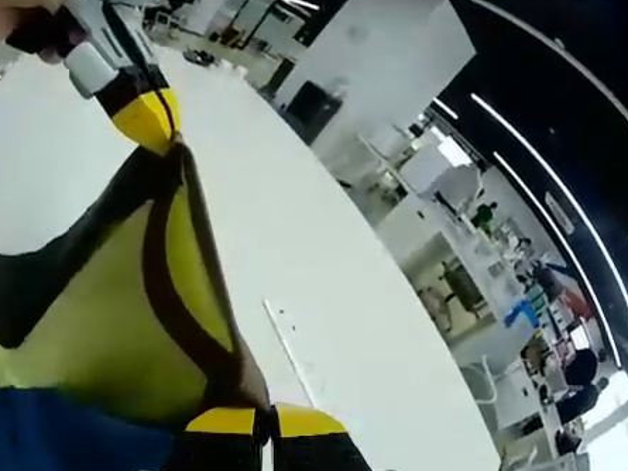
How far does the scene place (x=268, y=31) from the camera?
4816 millimetres

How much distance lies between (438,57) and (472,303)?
2593 mm

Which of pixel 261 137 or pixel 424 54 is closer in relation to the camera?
pixel 261 137

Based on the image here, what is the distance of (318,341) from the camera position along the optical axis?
0.497 meters

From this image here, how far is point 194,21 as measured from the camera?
4.332m

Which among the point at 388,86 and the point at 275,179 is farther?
the point at 388,86

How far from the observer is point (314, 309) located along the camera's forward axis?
550 mm

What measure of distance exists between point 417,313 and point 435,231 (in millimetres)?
1452

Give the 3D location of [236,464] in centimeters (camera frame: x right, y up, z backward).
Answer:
(-1.8, -6.0, -6.0)

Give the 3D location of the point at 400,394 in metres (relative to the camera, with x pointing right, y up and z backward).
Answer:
(0.190, -0.319, -0.541)

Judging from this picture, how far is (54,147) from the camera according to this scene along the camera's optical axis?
0.390 meters

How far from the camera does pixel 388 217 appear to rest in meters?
2.354

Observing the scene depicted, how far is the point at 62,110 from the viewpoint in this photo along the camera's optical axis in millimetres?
466

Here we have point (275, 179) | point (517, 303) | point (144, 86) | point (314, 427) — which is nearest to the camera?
point (314, 427)

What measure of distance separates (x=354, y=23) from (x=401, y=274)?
294.4cm

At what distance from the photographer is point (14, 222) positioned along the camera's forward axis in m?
0.260

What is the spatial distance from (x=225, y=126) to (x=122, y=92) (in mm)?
831
